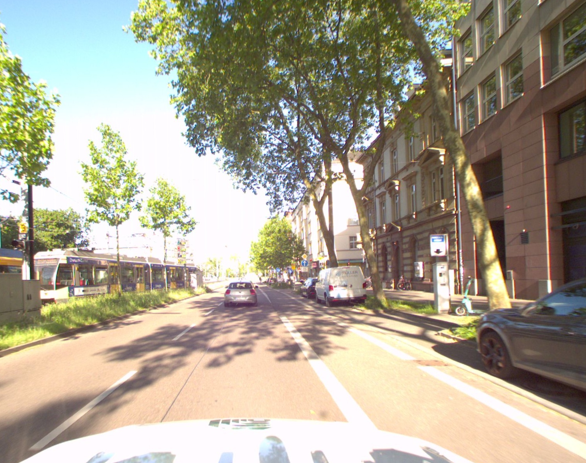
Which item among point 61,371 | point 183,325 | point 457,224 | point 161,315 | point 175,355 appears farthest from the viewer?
point 457,224

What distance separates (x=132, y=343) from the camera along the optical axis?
8.27 meters

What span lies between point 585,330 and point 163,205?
24850mm

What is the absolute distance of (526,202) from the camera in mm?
18087

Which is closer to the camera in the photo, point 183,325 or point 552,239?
point 183,325

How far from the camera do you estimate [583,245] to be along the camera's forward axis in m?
16.0

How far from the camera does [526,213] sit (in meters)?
18.1

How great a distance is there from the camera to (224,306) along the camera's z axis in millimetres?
19022

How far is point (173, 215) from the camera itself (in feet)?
85.8

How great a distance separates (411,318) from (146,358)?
29.9 feet

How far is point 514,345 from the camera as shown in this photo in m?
5.50

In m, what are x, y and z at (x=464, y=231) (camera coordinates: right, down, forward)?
(9.21, 0.12, 22.83)

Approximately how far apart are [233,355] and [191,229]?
2329 cm

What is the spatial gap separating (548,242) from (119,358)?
16.8 metres

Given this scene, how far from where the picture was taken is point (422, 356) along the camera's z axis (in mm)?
7311

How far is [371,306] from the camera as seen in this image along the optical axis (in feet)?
53.3

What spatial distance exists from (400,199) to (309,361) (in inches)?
1082

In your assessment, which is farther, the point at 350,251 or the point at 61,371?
the point at 350,251

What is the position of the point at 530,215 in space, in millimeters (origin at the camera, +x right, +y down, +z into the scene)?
(9723, -502, 17810)

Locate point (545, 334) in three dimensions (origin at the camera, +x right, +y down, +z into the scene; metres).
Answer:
(2.94, 1.24, 4.92)

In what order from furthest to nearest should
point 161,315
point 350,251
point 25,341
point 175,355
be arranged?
point 350,251, point 161,315, point 25,341, point 175,355

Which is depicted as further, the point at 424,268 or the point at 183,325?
the point at 424,268

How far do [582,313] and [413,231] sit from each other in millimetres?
25878
